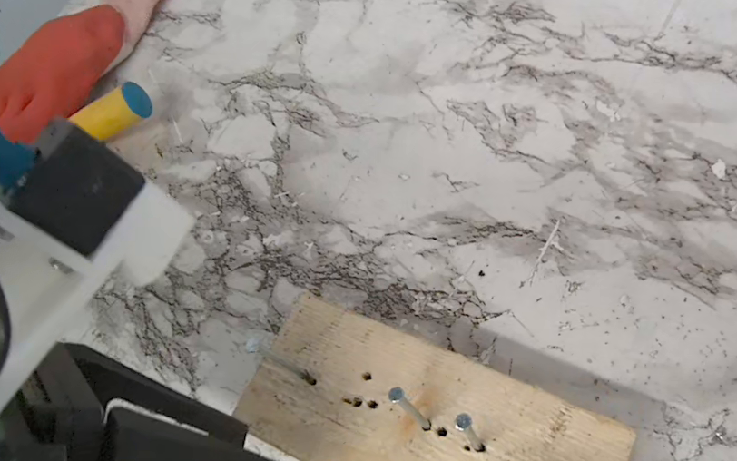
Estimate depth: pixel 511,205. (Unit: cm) 38.9 cm
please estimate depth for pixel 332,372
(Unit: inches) 12.9 in
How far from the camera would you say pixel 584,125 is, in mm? 402 mm
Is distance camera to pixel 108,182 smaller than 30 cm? yes
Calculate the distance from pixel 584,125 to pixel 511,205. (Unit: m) 0.074 m
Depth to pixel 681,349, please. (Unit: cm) 30.5 cm
